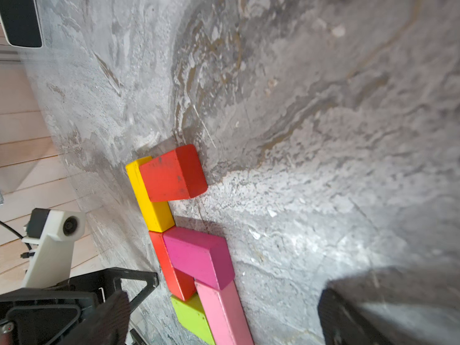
gap fingertips the magenta brick at (x=197, y=250): 4.8 cm
the lime green brick at (x=189, y=310) left/right from fingers: left 3.4 cm
fingertip-to-rectangular yellow brick at (x=160, y=222) distance: 10.2 cm
forward reach from the jaw tips to the lime green brick at (x=189, y=310): 5.7 cm
Hand cam up/down from the gripper's centerline for the lime green brick at (x=189, y=310): down
